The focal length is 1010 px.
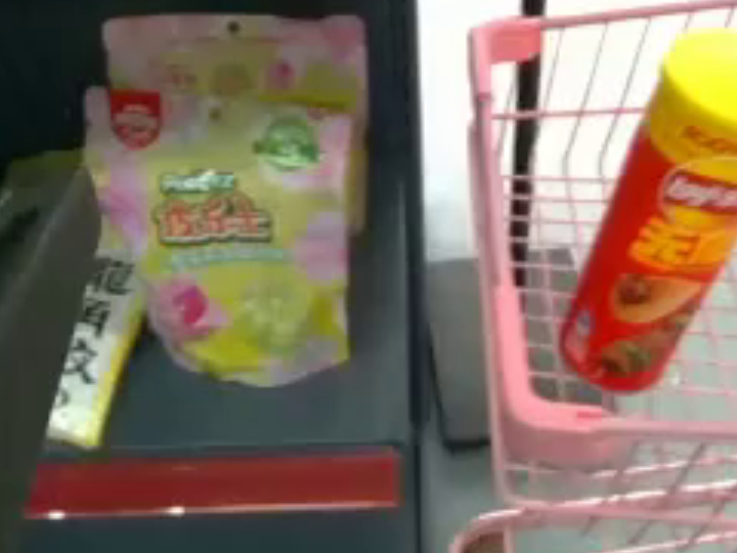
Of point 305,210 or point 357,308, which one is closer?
point 305,210

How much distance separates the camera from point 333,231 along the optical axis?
0.626 m

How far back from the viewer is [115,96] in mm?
625

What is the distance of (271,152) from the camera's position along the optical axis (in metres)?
0.608

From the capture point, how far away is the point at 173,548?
1053 millimetres

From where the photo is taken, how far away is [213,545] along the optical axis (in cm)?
105.2

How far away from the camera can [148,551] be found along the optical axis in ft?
3.451

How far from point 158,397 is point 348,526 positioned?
0.402 metres

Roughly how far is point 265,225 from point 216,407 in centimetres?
14.6

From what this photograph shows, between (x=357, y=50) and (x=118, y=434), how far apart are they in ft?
0.996

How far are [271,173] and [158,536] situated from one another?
583 millimetres

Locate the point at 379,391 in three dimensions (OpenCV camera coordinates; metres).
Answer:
(0.007, 0.079, 0.701)

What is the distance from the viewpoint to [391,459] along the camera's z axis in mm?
671

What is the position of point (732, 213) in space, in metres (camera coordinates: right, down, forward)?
(0.171, -0.030, 0.469)

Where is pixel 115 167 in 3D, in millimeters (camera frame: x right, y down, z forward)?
(-158, -69, 637)

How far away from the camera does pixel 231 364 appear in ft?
2.288

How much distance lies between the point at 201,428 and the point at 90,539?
435 mm

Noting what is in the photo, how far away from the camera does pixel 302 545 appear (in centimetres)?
104.6
